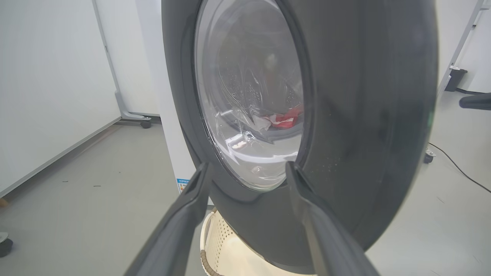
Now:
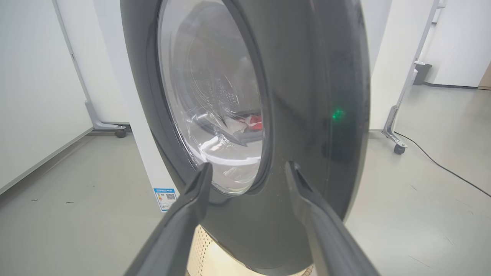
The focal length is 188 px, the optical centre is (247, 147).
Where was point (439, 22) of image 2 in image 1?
[478, 25]
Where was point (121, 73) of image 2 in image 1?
[156, 66]
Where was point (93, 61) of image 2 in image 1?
[124, 54]
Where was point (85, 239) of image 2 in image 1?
[111, 221]
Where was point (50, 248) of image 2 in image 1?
[78, 228]
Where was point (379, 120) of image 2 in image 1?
hidden
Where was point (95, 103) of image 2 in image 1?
[124, 94]
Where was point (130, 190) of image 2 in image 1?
[153, 179]
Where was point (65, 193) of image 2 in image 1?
[93, 177]
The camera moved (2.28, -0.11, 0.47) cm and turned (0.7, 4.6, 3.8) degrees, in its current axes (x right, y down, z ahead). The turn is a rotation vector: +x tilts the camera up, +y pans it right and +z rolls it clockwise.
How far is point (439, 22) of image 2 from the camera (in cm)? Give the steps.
Same point in image 1: (478, 25)
Lens distortion: too large to triangulate
Estimated depth ≈ 214.3 cm
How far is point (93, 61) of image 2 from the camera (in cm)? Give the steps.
Same point in image 1: (124, 54)
Lens distortion: too large to triangulate
Estimated depth ≈ 93.7 cm
